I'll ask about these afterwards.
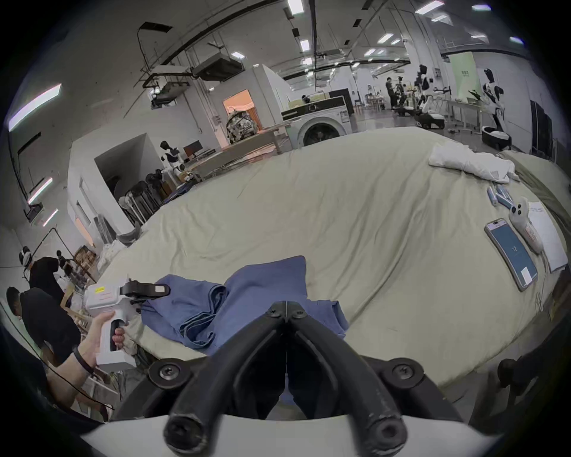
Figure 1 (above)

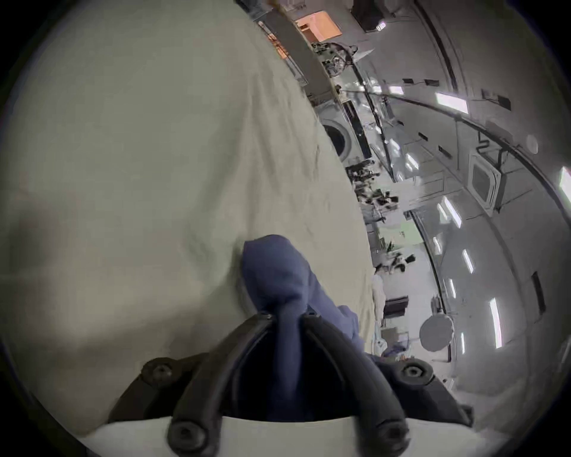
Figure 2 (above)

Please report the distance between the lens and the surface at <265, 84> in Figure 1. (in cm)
426.4

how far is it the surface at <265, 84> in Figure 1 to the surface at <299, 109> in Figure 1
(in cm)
494.5

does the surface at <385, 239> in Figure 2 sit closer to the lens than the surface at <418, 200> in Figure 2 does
yes

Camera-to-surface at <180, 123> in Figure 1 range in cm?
431.7

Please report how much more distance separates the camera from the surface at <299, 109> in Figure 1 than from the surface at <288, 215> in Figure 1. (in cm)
79.4

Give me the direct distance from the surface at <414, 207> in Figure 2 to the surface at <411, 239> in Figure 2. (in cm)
200.4

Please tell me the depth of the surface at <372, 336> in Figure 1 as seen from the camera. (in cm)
16.2

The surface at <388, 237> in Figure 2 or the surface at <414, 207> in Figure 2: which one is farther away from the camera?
surface at <414, 207> in Figure 2

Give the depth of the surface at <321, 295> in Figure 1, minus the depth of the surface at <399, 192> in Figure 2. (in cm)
-496.8

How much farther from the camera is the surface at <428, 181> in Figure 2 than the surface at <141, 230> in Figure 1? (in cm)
371.8

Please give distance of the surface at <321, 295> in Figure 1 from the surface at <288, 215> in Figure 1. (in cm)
23.3

